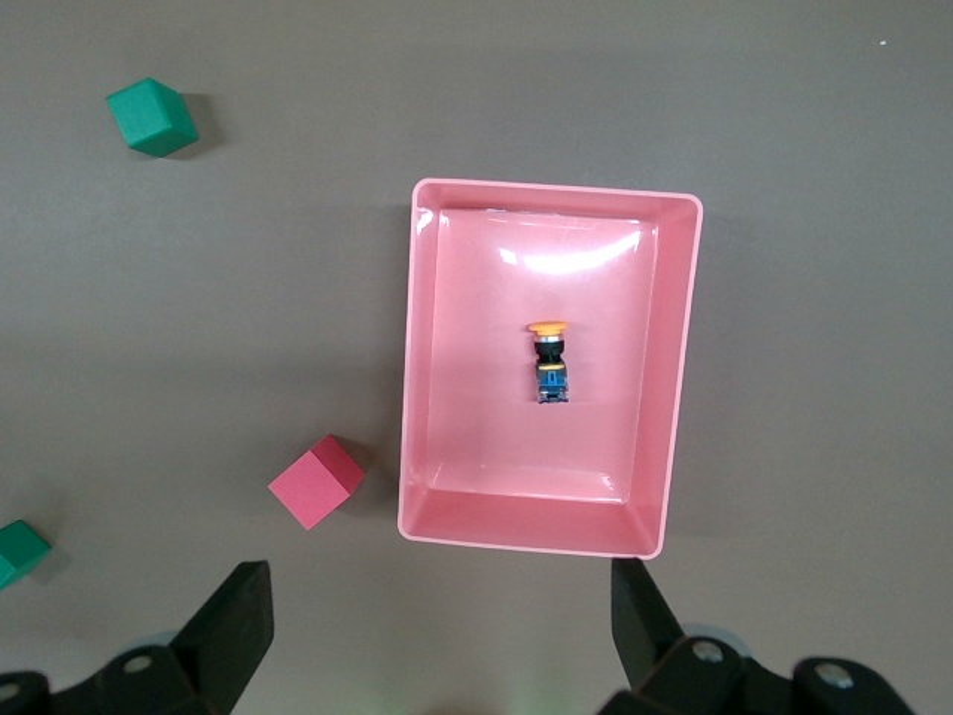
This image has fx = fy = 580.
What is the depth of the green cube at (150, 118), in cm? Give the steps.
True size ≈ 6.2 cm
Opposite edges: (122, 132), (183, 104)
Apparent size = √((183 − 122)² + (132 − 104)²) = 67 px
Depth = focal length × true size ÷ apparent size = 580 × 6.2 ÷ 67 = 53.7 cm
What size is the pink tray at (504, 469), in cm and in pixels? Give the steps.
True size ≈ 32.2 cm
Opposite edges: (534, 550), (558, 186)
Apparent size = √((558 − 534)² + (550 − 186)²) = 365 px
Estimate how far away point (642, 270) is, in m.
0.569
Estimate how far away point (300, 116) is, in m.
0.567
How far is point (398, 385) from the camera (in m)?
0.605
